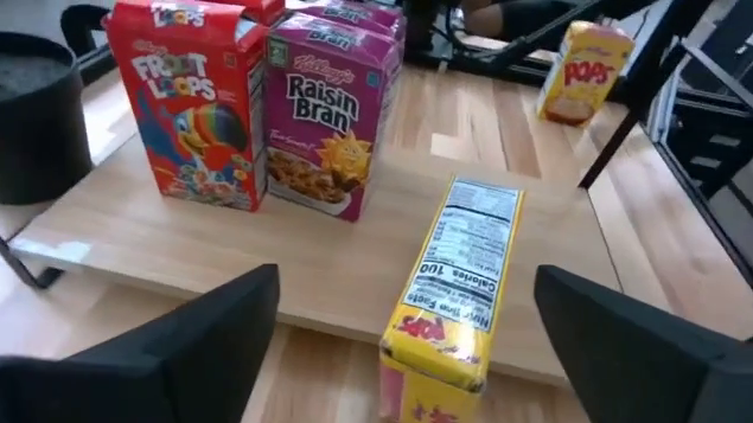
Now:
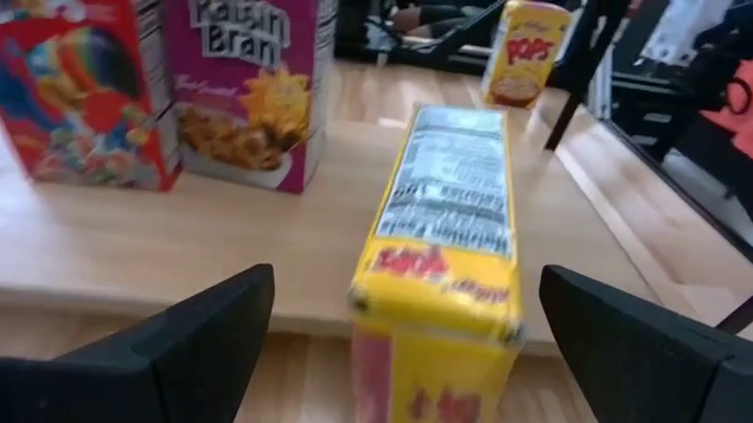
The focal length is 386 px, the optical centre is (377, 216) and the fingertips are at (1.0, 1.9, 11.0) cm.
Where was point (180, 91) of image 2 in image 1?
[272, 140]
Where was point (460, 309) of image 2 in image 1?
[447, 364]
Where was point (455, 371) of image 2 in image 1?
[442, 399]
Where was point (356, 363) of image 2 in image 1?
[382, 380]
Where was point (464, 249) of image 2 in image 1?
[459, 321]
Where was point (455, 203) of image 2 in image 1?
[460, 284]
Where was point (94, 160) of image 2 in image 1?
[207, 186]
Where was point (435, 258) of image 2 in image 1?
[439, 327]
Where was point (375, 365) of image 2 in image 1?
[393, 386]
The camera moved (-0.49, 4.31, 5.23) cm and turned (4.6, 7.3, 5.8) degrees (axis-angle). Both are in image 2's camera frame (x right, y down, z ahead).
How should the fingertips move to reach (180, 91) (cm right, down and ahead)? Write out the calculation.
Match in image 1: (272, 140)
Lens distortion: small
Without the rotation = (272, 140) rotated by (-4.6, -7.3, -5.8) degrees = (213, 183)
Parallax in y = 183 - 91 = 92 px
Pixels from centre = 183 - 216 = -33 px
Depth = (focal length * move down - pixels from centre * move ahead) / parallax = (386 * 4.31 - (-33) * 5.23) / 92 = (1663.66 - (-172.59)) / 92 = 1836.25 / 92 = 20.0 cm
Right of the camera ≈ -10.4 cm
Down from the camera ≈ -6.5 cm
From the fingertips = (right, down, depth) - fingertips = (-10.4, -6.5, 20.0) - (1.0, 1.9, 11.0) = (-11.4, -8.4, 9.0) cm
Would the fingertips close on that exact spot? no
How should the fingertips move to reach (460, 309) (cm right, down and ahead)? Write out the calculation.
Match in image 1: (447, 364)
Lens distortion: small
Without the rotation = (447, 364) rotated by (-4.6, -7.3, -5.8) degrees = (415, 392)
Parallax in y = 392 - 309 = 83 px
Pixels from centre = 392 - 216 = 176 px
Depth = (focal length * move down - pixels from centre * move ahead) / parallax = (386 * 4.31 - 176 * 5.23) / 83 = (1663.66 - 920.48) / 83 = 743.18 / 83 = 9.0 cm
Right of the camera = (x - centre x) * depth / focal length = (460 - 377) * 9.0 / 386 = 1.9 cm
Down from the camera = (y - centre y) * depth / focal length = (309 - 216) * 9.0 / 386 = 2.2 cm
From the fingertips = (right, down, depth) - fingertips = (1.9, 2.2, 9.0) - (1.0, 1.9, 11.0) = (0.9, 0.3, -2.0) cm
Would the fingertips close on that exact spot? yes
